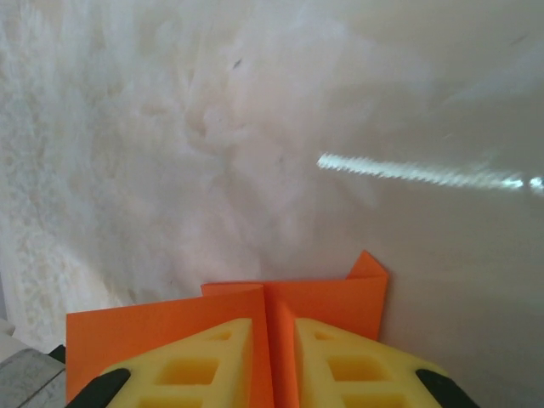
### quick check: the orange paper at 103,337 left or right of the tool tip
left

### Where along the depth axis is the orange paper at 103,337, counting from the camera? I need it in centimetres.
9.5

